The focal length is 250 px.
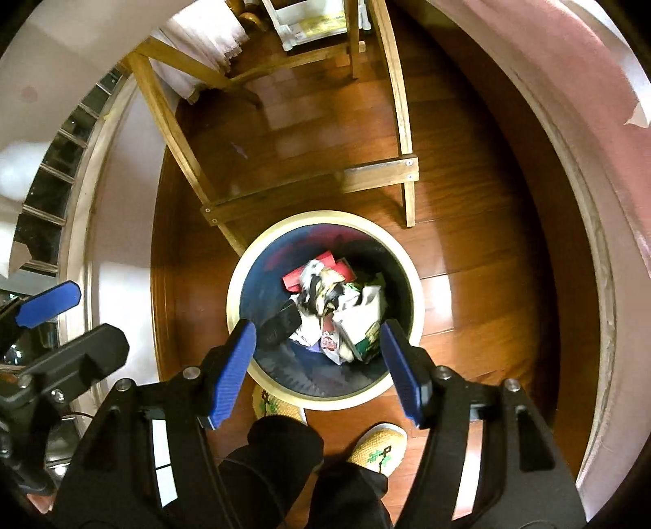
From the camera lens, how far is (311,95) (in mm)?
680

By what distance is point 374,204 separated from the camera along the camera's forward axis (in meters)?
0.56

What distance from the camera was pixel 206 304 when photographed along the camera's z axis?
60.2 centimetres

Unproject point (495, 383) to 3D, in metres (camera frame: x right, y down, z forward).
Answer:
(0.396, 0.286, 0.407)

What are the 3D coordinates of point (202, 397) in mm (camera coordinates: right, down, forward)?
(-40, 48, 69)

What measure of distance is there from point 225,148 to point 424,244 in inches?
25.81

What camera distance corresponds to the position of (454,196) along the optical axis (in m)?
0.51

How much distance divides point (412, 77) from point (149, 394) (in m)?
0.90

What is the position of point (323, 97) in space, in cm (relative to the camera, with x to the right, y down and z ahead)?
(1.0, -49.9, 66.8)

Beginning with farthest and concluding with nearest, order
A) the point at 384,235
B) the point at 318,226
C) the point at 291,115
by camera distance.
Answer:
the point at 291,115
the point at 318,226
the point at 384,235

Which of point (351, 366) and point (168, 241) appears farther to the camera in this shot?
point (168, 241)

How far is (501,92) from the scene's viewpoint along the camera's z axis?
11.87 inches

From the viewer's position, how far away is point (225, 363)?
88 mm

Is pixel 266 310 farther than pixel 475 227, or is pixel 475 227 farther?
pixel 475 227

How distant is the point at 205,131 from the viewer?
2.489 ft

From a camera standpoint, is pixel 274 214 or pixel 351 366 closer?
pixel 351 366

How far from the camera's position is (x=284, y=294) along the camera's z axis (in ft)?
1.38

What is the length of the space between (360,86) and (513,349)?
33.12 inches

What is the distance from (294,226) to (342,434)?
47.3cm

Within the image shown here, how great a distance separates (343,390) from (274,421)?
228 millimetres

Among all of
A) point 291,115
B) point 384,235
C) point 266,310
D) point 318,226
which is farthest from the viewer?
point 291,115

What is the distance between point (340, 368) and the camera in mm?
394

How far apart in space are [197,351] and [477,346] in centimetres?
69.0
